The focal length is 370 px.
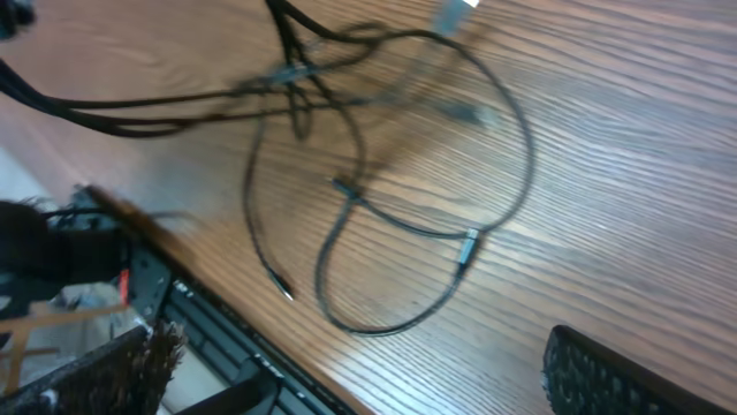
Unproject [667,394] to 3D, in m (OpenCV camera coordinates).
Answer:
(0.050, 0.032, 0.062)

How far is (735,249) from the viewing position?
8.61 inches

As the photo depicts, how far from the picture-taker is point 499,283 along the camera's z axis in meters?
0.28

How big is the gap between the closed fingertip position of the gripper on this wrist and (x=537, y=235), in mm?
213

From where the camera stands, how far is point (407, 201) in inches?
12.36

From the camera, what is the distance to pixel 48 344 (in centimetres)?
201.9

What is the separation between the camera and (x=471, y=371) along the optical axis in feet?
0.93

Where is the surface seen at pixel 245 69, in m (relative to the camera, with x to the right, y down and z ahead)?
(-0.131, -0.149, 0.409)

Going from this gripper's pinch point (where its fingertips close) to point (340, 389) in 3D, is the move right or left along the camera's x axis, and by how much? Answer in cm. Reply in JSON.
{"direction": "left", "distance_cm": 2.2}

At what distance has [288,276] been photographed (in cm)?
36.5

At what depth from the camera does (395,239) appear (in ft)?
1.04

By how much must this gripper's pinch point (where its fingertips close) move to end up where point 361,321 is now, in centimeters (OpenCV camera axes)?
(-0.3, 6.6, 23.2)

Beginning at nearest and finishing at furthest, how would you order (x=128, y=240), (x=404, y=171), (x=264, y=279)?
(x=404, y=171) < (x=264, y=279) < (x=128, y=240)

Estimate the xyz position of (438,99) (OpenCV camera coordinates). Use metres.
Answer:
(0.060, -0.087, 0.308)

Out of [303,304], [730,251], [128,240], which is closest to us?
[730,251]

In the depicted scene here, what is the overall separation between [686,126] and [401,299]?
228 mm

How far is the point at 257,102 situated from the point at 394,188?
0.19m

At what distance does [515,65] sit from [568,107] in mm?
51

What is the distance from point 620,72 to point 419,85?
0.14 meters

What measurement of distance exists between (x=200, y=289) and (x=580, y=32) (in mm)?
420

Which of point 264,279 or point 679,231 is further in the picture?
point 264,279

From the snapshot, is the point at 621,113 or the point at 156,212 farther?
the point at 156,212

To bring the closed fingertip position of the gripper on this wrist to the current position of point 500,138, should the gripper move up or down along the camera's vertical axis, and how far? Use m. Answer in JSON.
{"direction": "up", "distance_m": 0.085}

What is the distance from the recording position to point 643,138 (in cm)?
24.2

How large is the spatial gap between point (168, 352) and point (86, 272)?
0.40 m

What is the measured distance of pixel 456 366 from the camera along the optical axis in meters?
0.29

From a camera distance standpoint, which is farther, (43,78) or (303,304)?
(43,78)
